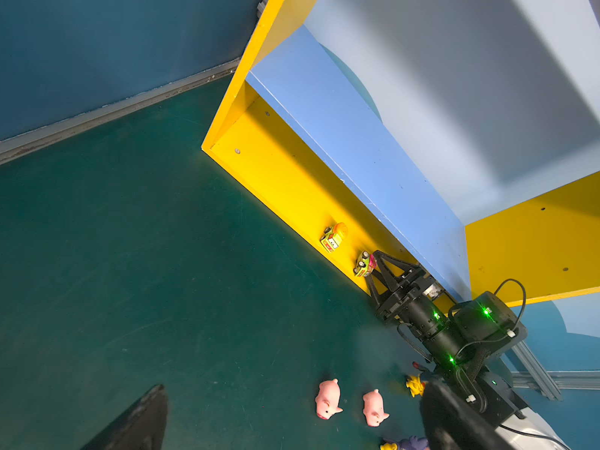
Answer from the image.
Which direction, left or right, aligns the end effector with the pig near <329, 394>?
Right, that's it.
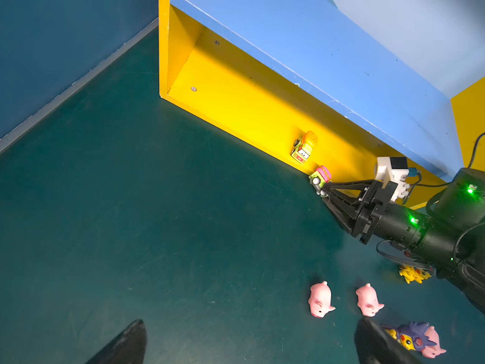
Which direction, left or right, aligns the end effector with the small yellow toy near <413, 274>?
Right, that's it.
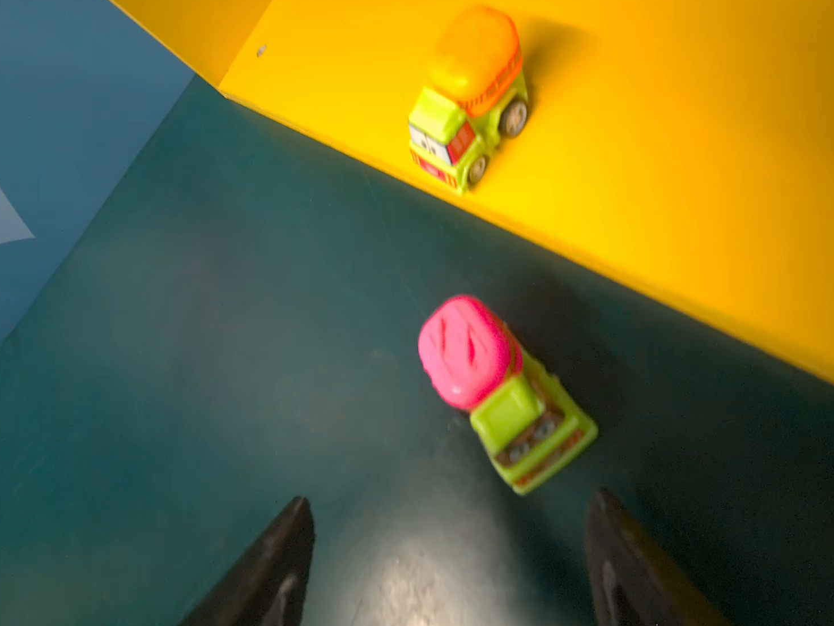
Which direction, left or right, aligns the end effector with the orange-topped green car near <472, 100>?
Right, that's it.
